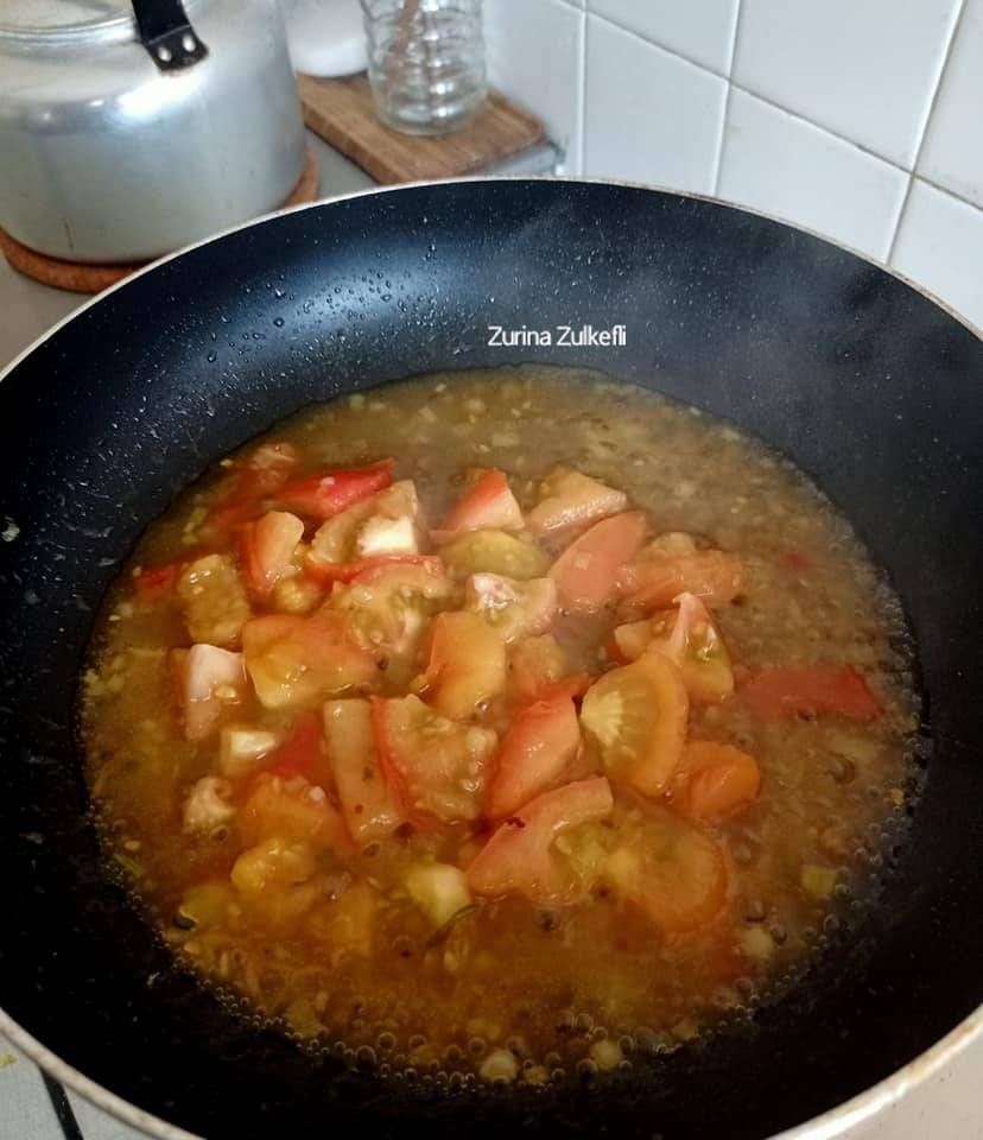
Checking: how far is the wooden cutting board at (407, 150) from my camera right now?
115 cm
